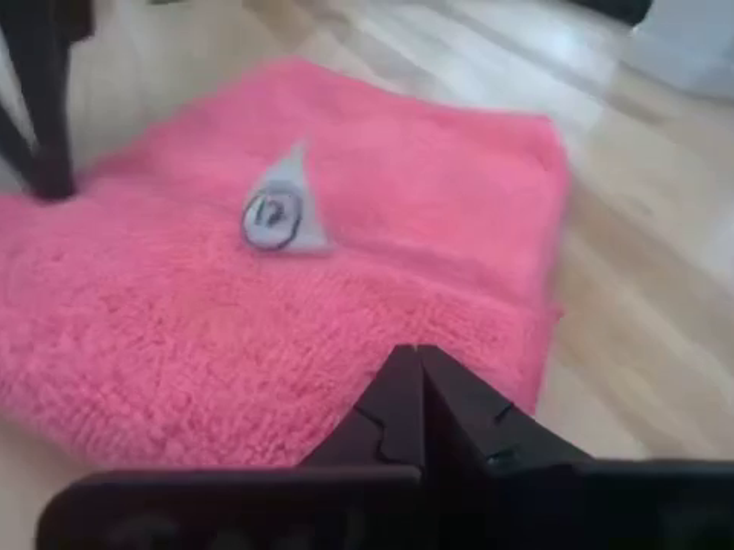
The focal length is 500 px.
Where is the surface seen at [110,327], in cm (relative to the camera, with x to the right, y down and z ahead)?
(-5.9, 1.2, 11.3)

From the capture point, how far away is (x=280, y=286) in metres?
0.130

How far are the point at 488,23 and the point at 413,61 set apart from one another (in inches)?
6.36

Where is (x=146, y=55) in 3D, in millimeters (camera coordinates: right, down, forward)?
(-125, -124, 279)

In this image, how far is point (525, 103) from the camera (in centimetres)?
29.8

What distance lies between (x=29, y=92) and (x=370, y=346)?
12.5 cm

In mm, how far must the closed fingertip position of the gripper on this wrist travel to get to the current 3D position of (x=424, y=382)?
24

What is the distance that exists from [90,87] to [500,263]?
209mm

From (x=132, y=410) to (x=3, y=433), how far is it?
0.097 feet

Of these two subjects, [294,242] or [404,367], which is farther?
[294,242]

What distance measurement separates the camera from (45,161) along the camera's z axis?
0.148 meters

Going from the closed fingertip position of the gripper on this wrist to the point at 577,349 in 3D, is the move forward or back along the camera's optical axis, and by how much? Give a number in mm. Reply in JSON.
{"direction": "forward", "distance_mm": 35}

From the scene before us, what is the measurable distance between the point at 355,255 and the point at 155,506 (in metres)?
0.111

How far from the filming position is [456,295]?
5.24 inches

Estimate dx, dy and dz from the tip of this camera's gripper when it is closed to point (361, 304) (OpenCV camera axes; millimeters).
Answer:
(-12, -11, 19)

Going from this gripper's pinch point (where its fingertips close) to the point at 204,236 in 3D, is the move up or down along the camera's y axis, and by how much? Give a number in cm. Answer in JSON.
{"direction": "up", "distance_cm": 3.0}

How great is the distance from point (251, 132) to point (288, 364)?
12.7 cm

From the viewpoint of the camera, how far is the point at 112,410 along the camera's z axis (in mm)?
99

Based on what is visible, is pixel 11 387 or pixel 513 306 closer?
pixel 11 387

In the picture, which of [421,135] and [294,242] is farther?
[421,135]

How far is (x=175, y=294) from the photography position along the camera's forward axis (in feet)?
0.406

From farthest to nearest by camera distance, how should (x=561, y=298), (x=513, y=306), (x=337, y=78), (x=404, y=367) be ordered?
(x=337, y=78) → (x=561, y=298) → (x=513, y=306) → (x=404, y=367)

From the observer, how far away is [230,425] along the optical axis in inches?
3.94

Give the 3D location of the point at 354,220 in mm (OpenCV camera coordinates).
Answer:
(-4, -18, 167)

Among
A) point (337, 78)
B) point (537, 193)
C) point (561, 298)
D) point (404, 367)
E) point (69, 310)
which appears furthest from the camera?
point (337, 78)

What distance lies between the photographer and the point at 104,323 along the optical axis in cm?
11.4

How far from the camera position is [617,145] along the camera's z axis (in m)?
0.265
